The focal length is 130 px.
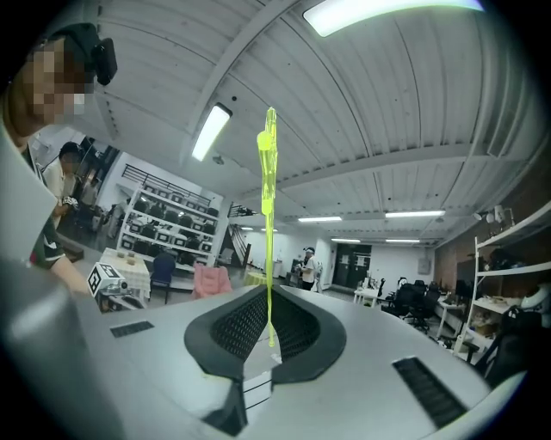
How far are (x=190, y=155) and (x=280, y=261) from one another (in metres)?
5.00

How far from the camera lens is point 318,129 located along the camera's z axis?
139.1 cm

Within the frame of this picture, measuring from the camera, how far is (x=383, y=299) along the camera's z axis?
3.94 metres

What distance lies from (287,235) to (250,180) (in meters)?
3.19

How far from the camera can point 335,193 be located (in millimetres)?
2755

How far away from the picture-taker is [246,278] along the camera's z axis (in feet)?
10.89

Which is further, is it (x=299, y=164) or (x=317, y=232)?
(x=317, y=232)

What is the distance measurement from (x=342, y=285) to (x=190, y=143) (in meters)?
7.49

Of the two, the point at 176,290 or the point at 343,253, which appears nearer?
the point at 176,290

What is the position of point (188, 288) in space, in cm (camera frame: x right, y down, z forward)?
(-189.3, 152.3, 243.0)

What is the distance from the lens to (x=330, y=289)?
582.3 centimetres

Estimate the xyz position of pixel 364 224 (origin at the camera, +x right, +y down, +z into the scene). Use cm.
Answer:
(318.7, 14.9, 403.0)

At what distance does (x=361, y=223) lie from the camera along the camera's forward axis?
157.07 inches

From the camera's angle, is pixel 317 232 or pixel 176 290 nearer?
pixel 176 290

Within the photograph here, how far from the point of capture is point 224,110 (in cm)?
100.5

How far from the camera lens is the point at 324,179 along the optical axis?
2.03 m

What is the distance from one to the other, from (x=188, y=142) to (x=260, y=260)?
16.393ft
